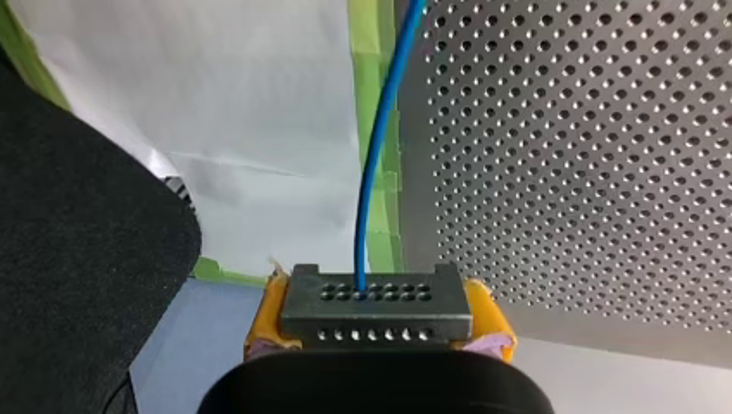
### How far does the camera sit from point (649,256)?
Depth: 50.9 cm.

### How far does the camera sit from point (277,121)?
Depth: 54.6 cm.

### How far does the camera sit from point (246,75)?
Depth: 51.9 cm.

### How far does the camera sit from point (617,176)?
Depth: 46.1 cm.

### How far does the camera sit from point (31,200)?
Depth: 56.2 cm.

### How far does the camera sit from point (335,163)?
Depth: 55.3 cm.

